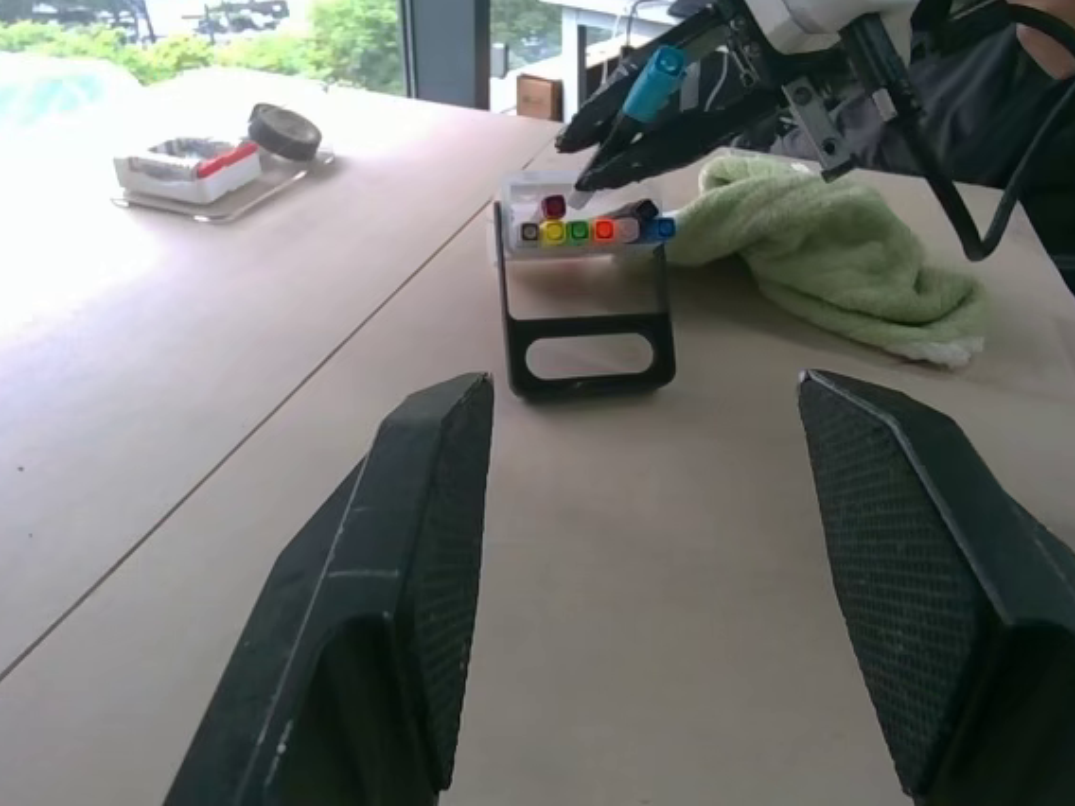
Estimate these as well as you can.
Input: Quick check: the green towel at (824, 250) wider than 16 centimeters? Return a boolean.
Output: false
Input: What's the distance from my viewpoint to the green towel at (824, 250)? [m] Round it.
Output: around 0.40 meters
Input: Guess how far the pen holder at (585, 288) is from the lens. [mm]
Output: around 411 millimeters
